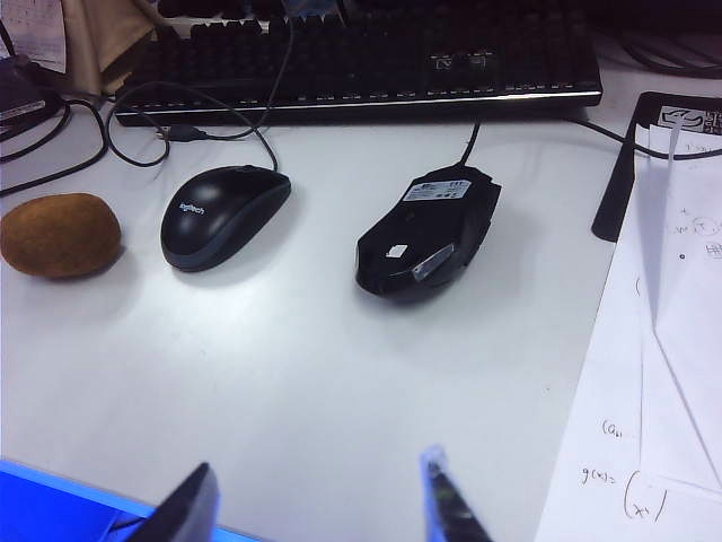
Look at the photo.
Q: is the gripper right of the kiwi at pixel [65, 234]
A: yes
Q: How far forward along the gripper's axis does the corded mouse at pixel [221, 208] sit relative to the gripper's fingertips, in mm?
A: I'd say 248 mm.
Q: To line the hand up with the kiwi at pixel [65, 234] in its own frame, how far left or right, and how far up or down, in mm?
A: It's 185 mm left and 68 mm down.
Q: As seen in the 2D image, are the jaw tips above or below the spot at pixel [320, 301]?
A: In the 2D image, the jaw tips are below the spot at pixel [320, 301].
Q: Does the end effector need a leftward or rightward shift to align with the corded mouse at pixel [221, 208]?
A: Left.
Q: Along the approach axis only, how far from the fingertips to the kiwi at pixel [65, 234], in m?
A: Around 0.22 m forward.
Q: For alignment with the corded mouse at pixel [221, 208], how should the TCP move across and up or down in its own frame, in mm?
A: Go 93 mm left and 62 mm down.
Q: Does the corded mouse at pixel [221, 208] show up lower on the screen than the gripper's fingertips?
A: No.
